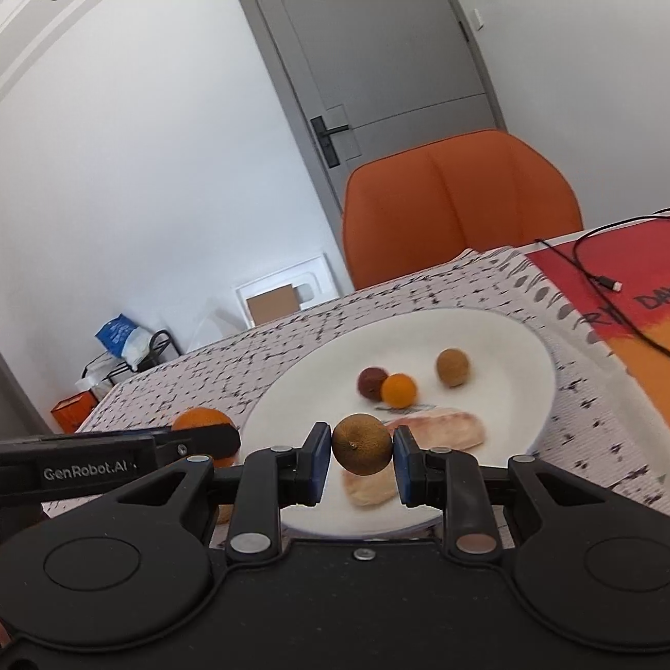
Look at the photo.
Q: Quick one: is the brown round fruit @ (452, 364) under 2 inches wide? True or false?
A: True
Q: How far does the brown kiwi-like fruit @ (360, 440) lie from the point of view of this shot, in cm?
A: 12.4 centimeters
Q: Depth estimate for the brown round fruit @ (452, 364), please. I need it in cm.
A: 26.1 centimeters
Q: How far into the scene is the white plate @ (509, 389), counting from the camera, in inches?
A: 9.0 inches
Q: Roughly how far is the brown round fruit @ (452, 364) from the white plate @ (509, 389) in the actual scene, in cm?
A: 4.6 centimeters
